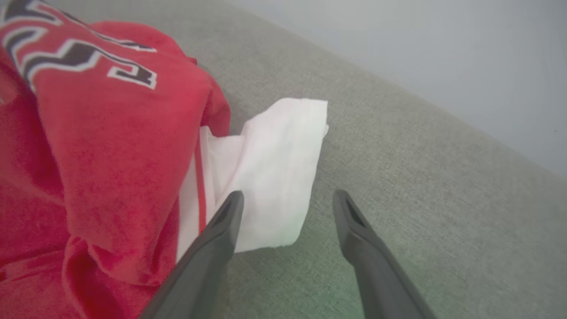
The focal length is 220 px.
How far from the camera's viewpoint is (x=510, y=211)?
18.0 cm

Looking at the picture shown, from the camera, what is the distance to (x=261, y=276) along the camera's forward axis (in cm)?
14.0

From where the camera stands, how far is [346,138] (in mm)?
203

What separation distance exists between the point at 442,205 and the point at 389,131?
0.260 feet

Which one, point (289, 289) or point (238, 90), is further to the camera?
point (238, 90)

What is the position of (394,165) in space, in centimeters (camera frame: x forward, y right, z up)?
(19.2, 9.8, -0.6)

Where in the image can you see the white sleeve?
[275, 168]

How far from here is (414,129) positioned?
0.220 meters

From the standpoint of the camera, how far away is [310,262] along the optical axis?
0.477 ft

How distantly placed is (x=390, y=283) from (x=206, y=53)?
11.18 inches

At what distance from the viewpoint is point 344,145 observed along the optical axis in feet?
0.651

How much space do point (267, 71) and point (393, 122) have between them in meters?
0.146

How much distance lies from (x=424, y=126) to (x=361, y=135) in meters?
0.075

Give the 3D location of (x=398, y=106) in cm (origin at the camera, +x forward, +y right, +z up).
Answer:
(23.7, 12.6, 5.6)

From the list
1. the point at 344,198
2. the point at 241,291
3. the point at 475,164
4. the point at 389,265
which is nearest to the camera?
the point at 389,265

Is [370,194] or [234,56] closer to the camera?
[370,194]

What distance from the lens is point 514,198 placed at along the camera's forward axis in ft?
0.618

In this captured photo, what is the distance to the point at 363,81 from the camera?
256 millimetres
